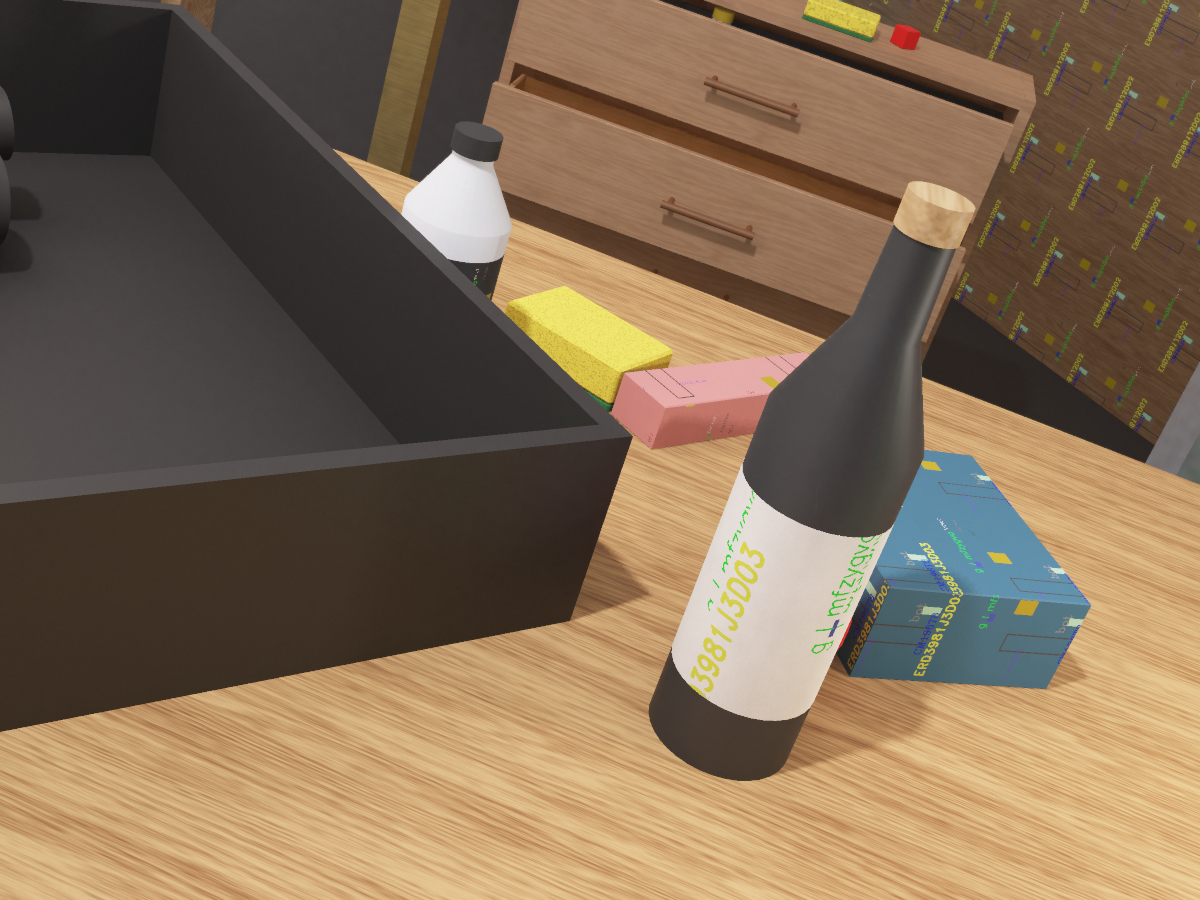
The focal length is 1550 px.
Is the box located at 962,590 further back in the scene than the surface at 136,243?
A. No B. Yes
A.
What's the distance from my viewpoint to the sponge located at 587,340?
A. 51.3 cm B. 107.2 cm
B.
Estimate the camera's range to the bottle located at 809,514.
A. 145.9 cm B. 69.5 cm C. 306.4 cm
B.
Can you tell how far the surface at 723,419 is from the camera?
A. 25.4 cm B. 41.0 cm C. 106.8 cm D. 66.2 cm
C.
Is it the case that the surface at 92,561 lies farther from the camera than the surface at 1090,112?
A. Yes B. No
B.
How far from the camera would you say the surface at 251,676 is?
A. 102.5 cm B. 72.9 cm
B.
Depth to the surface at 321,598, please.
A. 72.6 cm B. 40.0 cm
A.
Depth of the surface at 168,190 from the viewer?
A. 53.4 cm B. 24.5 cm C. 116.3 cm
C.
